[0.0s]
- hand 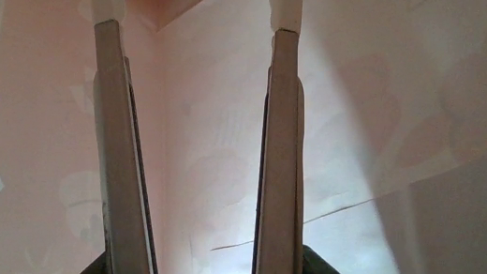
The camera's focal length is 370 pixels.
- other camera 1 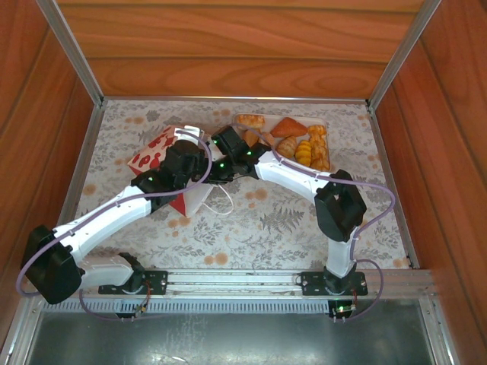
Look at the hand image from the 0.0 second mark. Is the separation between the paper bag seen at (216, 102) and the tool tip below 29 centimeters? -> Yes.
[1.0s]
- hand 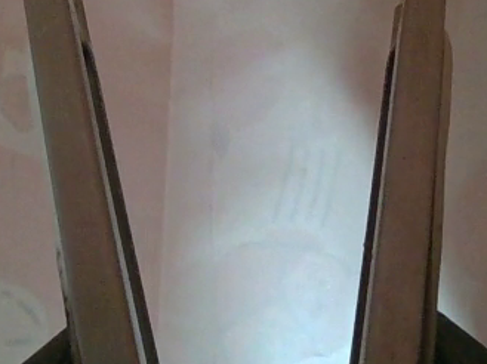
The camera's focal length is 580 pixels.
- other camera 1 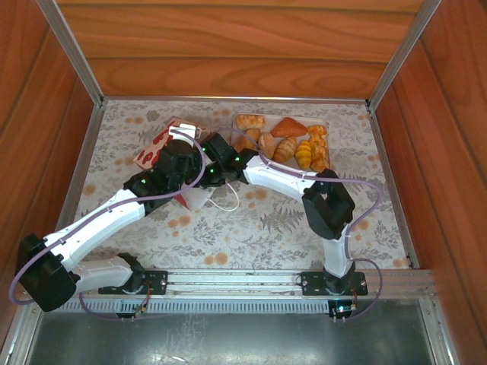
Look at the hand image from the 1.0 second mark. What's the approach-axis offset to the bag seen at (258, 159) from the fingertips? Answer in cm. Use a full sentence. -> Measured along the approach axis, the fingertips are short of the bag seen at (258, 159) by 13.5 centimeters.
